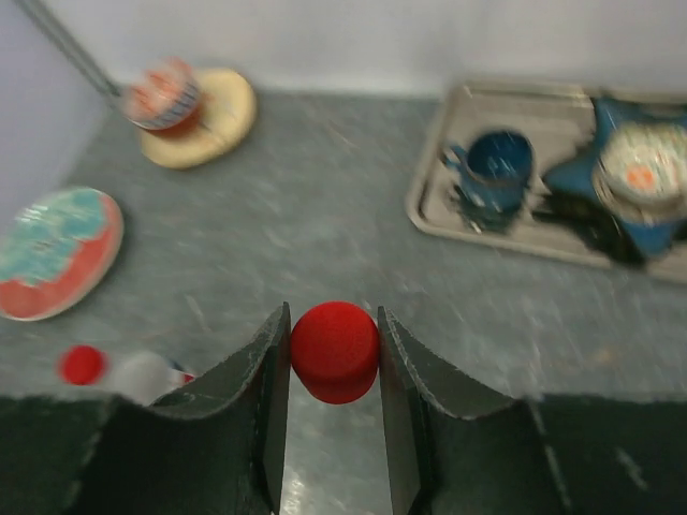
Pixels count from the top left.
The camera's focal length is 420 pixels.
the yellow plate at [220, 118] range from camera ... 684 millimetres
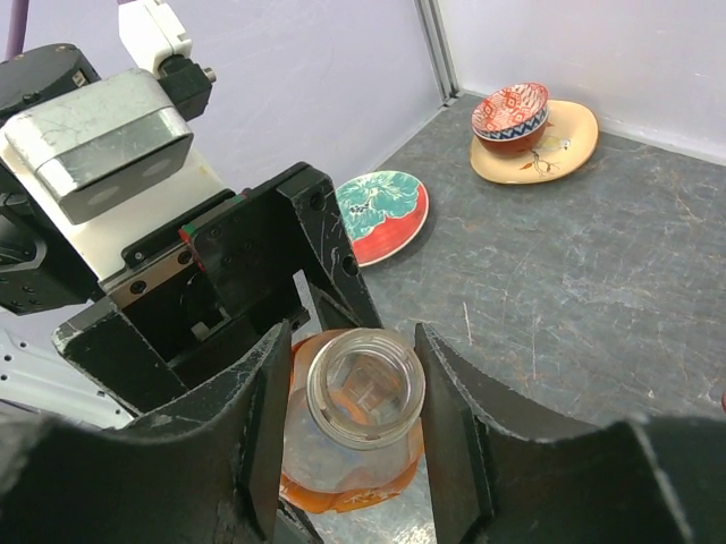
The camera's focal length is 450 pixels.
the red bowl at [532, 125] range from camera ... 656 millimetres
